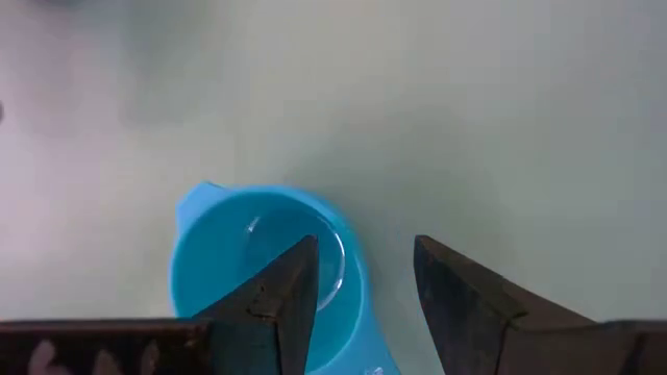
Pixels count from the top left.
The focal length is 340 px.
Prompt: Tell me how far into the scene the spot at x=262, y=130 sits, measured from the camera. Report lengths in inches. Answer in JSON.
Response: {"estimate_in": 6.1}

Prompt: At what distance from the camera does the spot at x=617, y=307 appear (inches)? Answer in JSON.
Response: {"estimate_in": 5.7}

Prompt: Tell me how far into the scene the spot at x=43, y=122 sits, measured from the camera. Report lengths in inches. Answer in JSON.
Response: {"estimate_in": 6.5}

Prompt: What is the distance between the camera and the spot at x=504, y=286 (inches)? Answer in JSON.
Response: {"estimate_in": 2.8}

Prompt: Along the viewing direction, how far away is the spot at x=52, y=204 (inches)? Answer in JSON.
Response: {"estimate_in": 6.6}

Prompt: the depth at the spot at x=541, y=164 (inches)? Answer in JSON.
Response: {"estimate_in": 5.6}

